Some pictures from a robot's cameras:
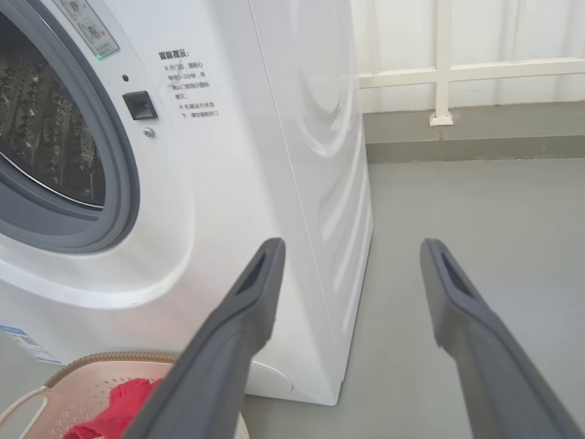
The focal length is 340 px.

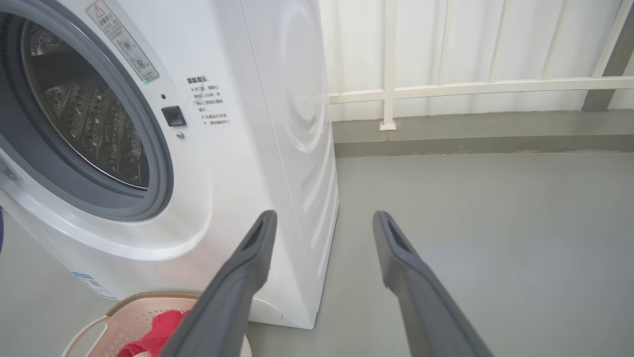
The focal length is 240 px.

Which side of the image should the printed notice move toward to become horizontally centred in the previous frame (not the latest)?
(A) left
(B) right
(B) right

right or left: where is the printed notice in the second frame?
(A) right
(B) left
(B) left

